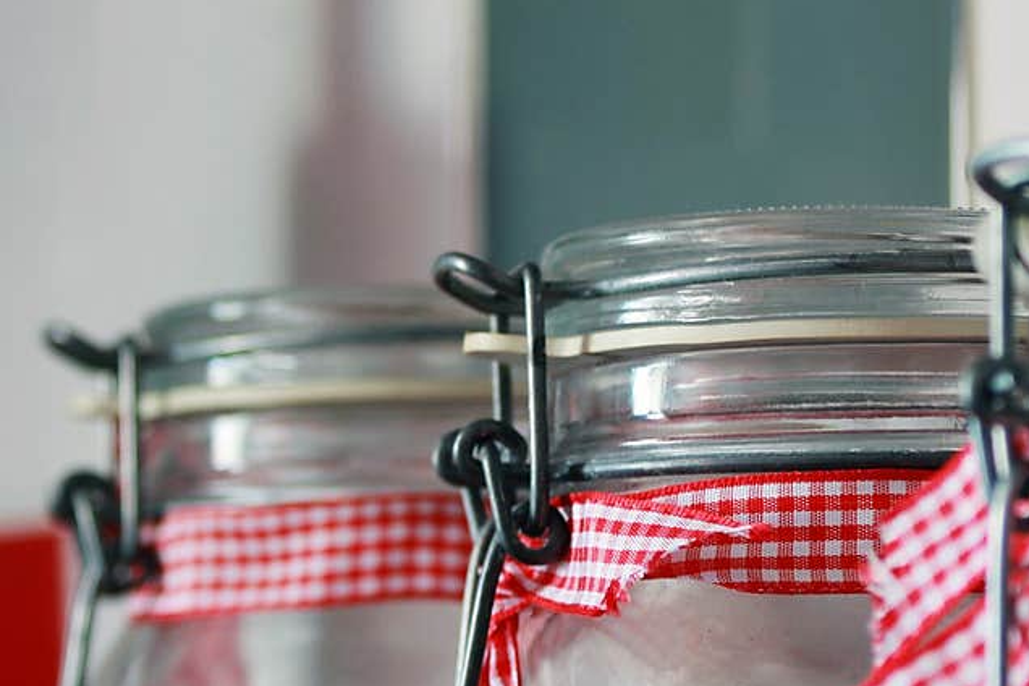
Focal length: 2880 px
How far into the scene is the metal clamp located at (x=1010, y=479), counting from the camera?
~29.4 cm.
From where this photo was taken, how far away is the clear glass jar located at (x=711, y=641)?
~35.3 cm.
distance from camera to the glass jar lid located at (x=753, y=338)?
~34.4 cm.
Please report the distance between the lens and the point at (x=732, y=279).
~34.5 cm.
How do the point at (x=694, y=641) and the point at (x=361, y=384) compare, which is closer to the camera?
The point at (x=694, y=641).
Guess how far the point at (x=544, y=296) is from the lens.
~35.8 cm.
